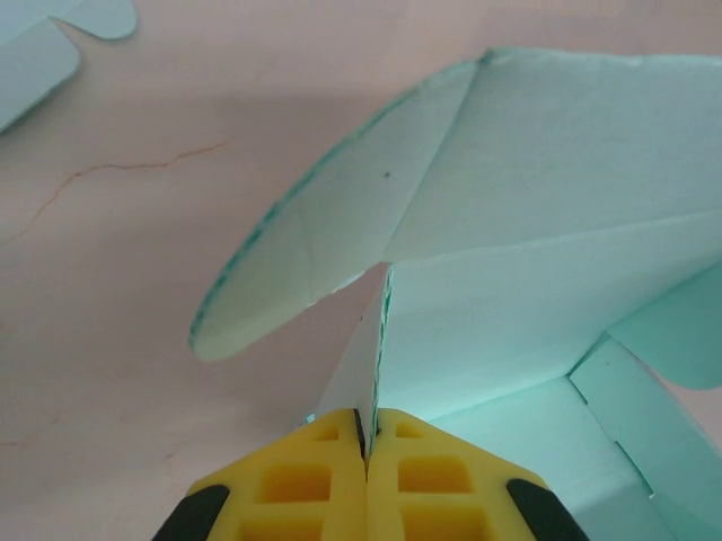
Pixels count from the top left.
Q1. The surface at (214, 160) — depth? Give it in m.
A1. 0.222 m.

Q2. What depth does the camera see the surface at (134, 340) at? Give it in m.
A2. 0.179 m.

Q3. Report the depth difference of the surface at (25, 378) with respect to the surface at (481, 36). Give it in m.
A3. -0.181 m.

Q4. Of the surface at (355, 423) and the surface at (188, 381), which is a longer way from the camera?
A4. The surface at (188, 381).

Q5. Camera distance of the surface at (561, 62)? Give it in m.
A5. 0.073 m.

